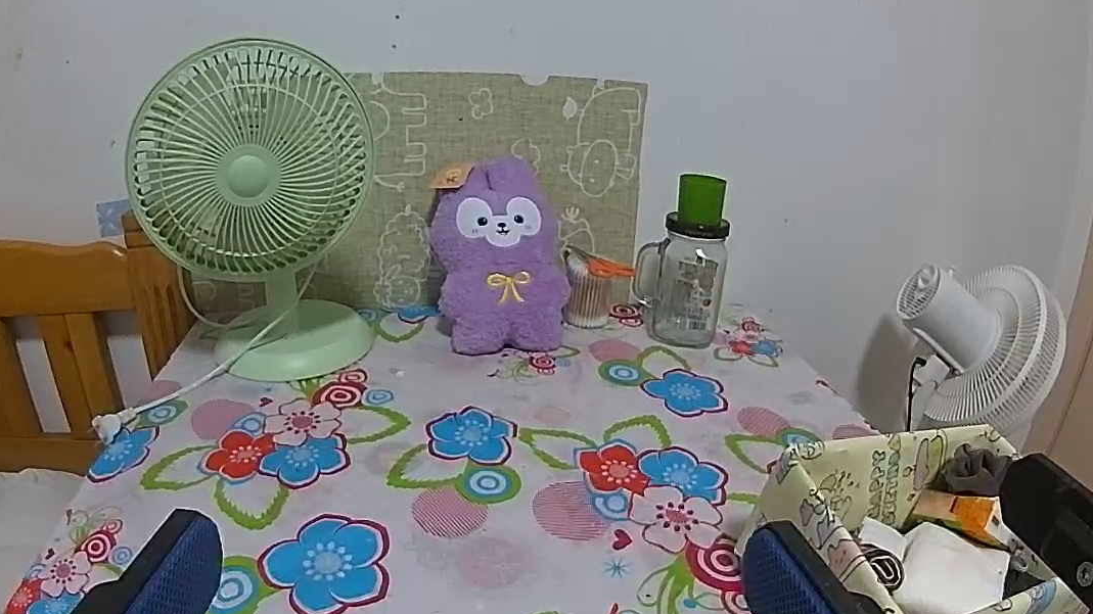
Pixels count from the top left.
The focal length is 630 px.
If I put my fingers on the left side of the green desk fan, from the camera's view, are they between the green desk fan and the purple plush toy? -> no
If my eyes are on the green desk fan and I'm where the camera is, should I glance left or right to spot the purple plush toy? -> right
